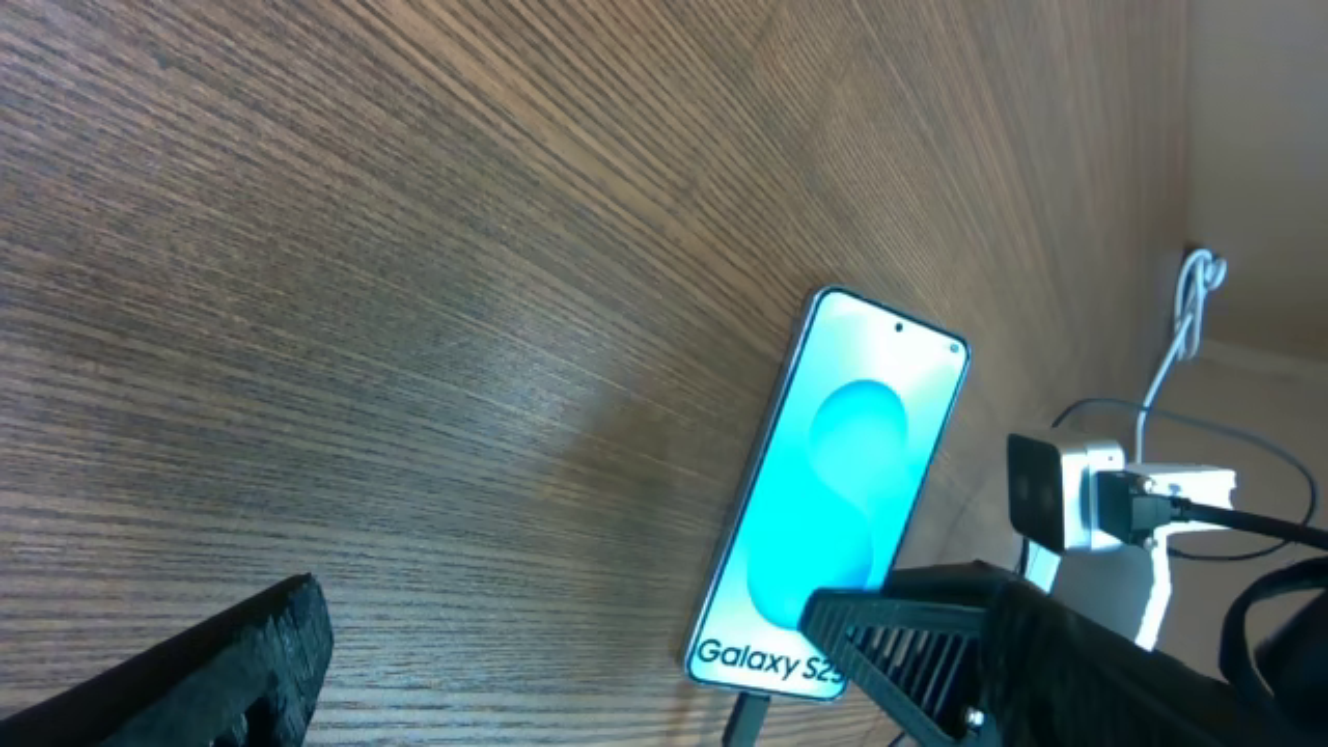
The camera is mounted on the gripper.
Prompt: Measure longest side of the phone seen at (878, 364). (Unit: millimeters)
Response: 151 mm

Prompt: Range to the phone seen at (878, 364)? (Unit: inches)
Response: 9.6 in

